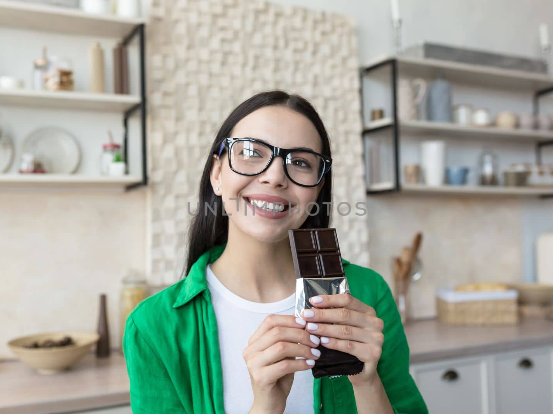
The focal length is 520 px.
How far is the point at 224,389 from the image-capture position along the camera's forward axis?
3.49ft

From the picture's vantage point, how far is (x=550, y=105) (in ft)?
10.8

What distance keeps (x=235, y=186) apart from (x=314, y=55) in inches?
67.4

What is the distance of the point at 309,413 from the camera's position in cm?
108

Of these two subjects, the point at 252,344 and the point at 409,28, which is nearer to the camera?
the point at 252,344

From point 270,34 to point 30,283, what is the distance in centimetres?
153

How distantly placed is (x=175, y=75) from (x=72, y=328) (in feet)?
3.80

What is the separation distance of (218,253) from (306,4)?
1790mm

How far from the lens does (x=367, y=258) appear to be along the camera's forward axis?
2.57 metres

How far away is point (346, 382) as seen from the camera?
1.13 m

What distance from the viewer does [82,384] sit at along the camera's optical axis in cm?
168

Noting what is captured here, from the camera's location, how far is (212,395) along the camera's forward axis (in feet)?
3.42

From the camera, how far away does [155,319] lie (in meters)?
1.06

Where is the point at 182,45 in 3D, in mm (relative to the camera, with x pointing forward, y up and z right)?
(2288, 714, -418)

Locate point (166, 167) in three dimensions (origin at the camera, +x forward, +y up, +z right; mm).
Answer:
(2230, 171, -473)

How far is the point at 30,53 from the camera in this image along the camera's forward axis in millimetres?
2080

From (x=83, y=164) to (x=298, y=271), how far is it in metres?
1.56

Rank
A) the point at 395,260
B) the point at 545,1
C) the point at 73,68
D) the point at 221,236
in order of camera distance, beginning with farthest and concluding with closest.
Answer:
the point at 545,1, the point at 395,260, the point at 73,68, the point at 221,236

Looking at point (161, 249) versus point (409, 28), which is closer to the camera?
point (161, 249)

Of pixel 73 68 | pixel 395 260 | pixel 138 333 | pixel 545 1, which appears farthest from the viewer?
pixel 545 1

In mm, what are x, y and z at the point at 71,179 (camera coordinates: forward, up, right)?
(1924, 104, -765)

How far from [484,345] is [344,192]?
0.94m

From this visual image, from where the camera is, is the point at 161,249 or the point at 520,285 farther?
the point at 520,285
